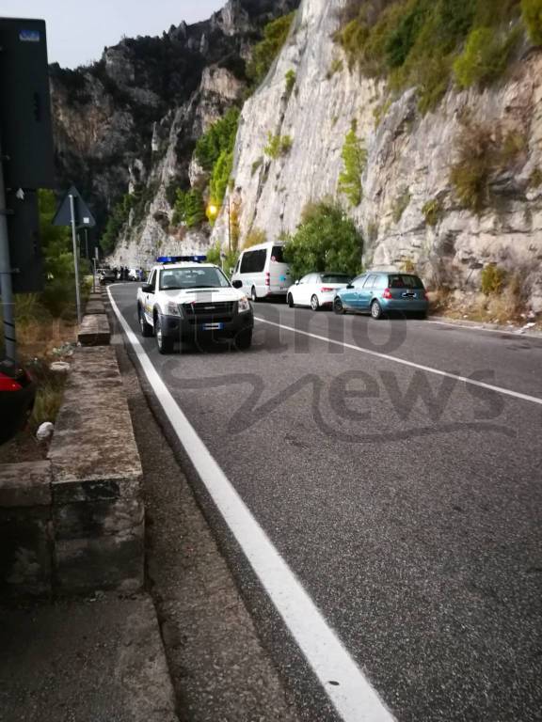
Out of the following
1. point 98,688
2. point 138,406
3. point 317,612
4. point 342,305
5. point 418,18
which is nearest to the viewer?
point 98,688

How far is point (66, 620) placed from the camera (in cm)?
242

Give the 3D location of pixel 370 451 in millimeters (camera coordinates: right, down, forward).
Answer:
(825, 755, 4707)

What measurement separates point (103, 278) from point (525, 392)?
191 ft

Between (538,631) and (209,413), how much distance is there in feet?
13.5

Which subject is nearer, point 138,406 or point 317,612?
point 317,612

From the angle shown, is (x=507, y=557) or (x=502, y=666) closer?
(x=502, y=666)

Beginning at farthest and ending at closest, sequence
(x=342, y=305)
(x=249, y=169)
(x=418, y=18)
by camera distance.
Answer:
(x=249, y=169)
(x=418, y=18)
(x=342, y=305)

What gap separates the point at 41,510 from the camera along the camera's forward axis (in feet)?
8.43

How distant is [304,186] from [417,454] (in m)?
37.4

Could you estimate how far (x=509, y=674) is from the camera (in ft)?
6.97

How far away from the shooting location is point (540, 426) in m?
5.37

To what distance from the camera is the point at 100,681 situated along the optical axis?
2.06m

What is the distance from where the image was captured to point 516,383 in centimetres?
745

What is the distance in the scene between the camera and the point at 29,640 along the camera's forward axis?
2281 mm

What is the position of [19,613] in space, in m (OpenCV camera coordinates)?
(-1.10, 1.10, 2.47)

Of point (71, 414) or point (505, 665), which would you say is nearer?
point (505, 665)

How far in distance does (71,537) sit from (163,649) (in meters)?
0.69

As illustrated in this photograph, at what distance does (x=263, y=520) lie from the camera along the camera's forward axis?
135 inches

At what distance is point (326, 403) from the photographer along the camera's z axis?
6.35 metres

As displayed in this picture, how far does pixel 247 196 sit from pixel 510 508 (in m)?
53.6

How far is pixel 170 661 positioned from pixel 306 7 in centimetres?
5289

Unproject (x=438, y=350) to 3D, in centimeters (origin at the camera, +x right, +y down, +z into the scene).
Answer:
(314, -20, 1058)
